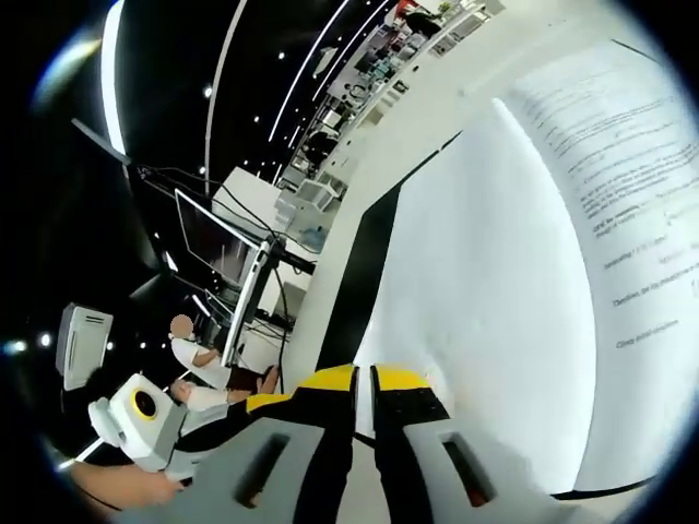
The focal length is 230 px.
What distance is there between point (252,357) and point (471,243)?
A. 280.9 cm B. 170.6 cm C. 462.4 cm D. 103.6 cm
B
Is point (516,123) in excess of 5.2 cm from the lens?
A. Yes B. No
A
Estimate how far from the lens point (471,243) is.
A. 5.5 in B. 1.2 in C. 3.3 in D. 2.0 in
A
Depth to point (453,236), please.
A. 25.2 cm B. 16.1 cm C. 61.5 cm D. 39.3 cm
B
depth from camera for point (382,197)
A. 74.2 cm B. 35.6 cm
B
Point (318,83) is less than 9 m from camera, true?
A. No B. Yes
B
